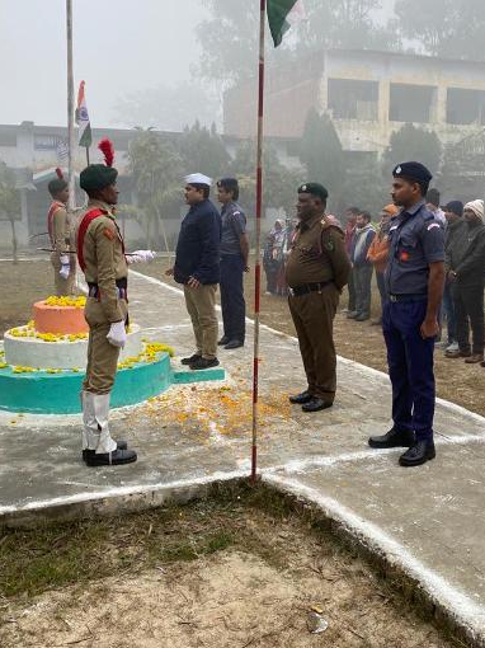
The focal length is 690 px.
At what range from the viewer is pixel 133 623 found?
2983 millimetres

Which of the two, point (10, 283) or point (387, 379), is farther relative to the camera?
point (10, 283)

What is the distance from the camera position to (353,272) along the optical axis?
37.4ft

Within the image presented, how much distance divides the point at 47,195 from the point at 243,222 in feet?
73.2

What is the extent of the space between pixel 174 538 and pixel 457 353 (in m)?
5.53

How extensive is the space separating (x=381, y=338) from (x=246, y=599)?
6.90m

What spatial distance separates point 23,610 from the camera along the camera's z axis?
3.08 meters

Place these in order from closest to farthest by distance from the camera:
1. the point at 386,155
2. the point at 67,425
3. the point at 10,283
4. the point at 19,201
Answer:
the point at 67,425
the point at 10,283
the point at 19,201
the point at 386,155

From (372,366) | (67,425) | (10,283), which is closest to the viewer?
(67,425)

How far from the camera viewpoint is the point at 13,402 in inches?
218

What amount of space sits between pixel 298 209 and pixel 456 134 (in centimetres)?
3097

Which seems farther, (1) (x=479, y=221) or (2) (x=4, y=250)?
(2) (x=4, y=250)

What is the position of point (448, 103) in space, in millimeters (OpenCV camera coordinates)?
(10920, -11659, 35773)

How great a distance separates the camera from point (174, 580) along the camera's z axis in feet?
10.9

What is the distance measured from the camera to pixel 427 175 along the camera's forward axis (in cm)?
451

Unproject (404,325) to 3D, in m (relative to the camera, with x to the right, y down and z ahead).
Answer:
(1.08, 0.01, 4.57)

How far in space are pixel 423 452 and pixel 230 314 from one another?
3847 millimetres

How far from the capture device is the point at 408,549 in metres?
3.40

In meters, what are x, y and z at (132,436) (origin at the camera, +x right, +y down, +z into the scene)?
(-0.80, 0.81, 5.03)

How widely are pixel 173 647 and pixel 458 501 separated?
192 centimetres

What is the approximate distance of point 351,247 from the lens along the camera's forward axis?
474 inches

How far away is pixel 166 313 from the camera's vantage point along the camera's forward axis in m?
10.9

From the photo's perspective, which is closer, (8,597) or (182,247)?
(8,597)
